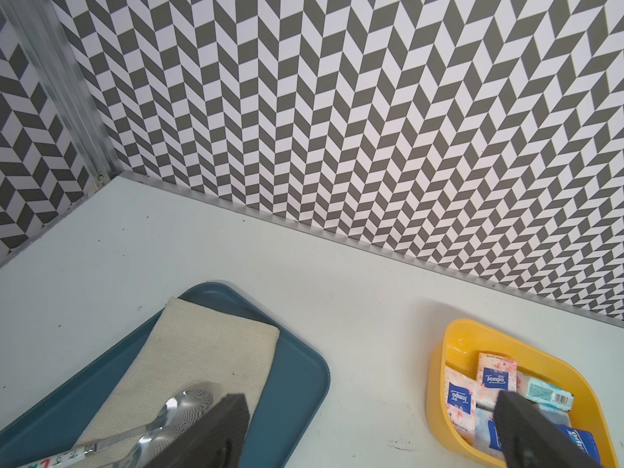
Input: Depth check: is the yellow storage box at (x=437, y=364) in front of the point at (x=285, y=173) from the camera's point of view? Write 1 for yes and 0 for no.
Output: 1
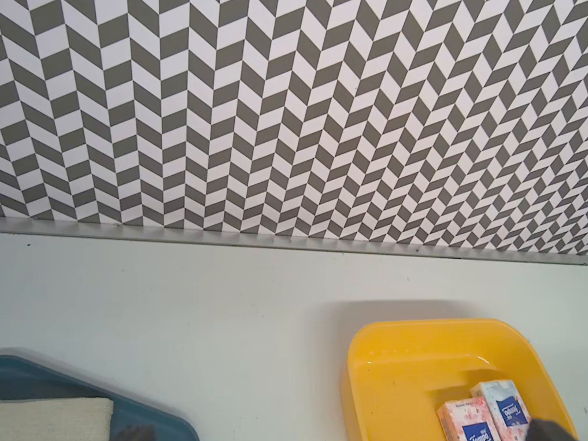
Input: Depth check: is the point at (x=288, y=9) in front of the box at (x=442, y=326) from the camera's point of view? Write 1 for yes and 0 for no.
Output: 1
